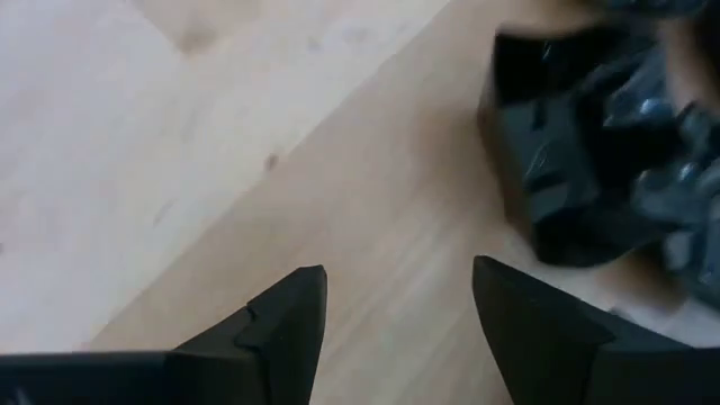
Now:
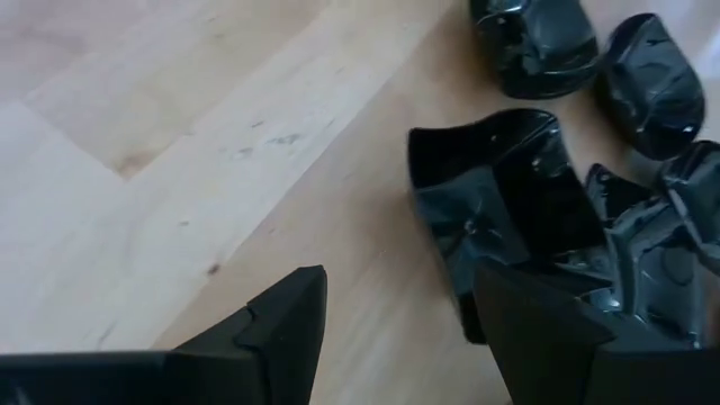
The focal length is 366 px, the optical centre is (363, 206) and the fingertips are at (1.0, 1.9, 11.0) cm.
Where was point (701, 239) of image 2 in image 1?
out of view
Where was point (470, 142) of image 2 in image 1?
[558, 58]
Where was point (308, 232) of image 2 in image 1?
[369, 141]
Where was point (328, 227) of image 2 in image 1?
[390, 139]
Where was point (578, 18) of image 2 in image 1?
out of view
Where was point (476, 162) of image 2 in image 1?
[559, 82]
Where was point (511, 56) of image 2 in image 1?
out of view
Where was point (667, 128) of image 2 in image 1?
out of view
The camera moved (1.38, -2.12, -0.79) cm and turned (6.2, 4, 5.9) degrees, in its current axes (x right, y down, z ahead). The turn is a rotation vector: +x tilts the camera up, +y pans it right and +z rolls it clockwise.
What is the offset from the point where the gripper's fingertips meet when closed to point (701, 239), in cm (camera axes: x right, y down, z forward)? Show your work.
Match in image 1: out of view, so can't triangulate
Estimated depth ≈ 21.2 cm
Right of the camera ≈ 19.9 cm
Down from the camera ≈ 1.9 cm
Offset = (right, down, depth) - fingertips = (19.9, 1.9, 21.2) - (1.0, 1.9, 11.0) = (18.9, 0.0, 10.2) cm
Would the fingertips close on that exact spot? no
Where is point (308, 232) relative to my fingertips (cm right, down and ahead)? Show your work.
Match in image 1: (369, 141)
Lens distortion: small
With the camera's turn undone = (369, 141) rotated by (-6.2, -4, -5.9) degrees = (339, 182)
Shift in y = 182 - 232 = -50 px
Pixels from centre = 182 - 206 = -24 px
Depth = (focal length · move down - pixels from centre · move ahead) / shift = (366 · (-2.12) - (-24) · (-0.79)) / (-50) = (-775.92 - 18.96) / (-50) = -794.88 / (-50) = 15.9 cm
Right of the camera = (x - centre x) · depth / focal length = (308 - 363) · 15.9 / 366 = -2.4 cm
Down from the camera = (y - centre y) · depth / focal length = (232 - 206) · 15.9 / 366 = 1.1 cm
Offset = (right, down, depth) - fingertips = (-2.4, 1.1, 15.9) - (1.0, 1.9, 11.0) = (-3.4, -0.8, 4.9) cm
Would the fingertips close on that exact spot? no
